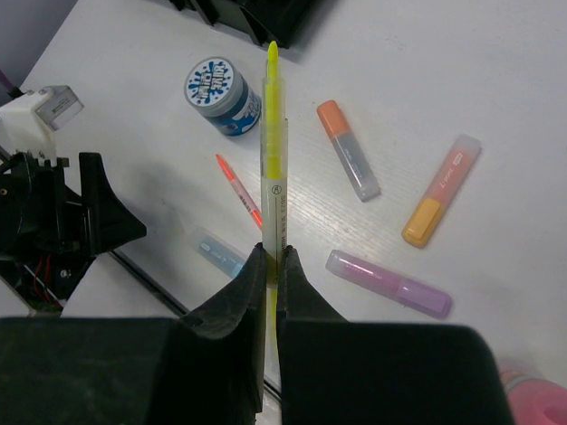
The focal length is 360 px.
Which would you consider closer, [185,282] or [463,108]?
[463,108]

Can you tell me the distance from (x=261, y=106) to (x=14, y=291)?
16.95 inches

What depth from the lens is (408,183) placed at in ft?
1.177

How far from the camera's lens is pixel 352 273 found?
34.6cm

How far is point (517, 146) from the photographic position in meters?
0.333

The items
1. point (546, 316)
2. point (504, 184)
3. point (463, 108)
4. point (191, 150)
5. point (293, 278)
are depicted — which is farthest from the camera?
point (191, 150)

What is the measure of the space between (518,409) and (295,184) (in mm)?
275

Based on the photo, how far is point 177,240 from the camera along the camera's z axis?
433 millimetres

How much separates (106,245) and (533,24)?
1.615ft

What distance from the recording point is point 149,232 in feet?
1.473

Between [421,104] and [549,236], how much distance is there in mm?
175

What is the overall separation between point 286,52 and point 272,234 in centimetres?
37.2

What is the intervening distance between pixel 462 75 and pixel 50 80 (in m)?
0.618

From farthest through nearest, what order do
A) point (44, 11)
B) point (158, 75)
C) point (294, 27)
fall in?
point (44, 11), point (158, 75), point (294, 27)

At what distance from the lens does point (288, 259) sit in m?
0.125

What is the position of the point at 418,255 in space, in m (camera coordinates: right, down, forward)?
(0.131, 0.041, 0.340)

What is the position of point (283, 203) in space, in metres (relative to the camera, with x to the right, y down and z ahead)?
(0.000, -0.003, 0.134)

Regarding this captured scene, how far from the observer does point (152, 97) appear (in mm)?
501

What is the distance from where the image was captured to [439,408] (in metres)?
0.029

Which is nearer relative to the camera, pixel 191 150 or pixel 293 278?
pixel 293 278

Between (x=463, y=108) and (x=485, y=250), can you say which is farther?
(x=463, y=108)

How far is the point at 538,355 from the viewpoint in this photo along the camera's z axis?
291mm

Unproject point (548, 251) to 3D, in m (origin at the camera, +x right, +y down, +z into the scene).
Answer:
(0.233, 0.035, 0.306)
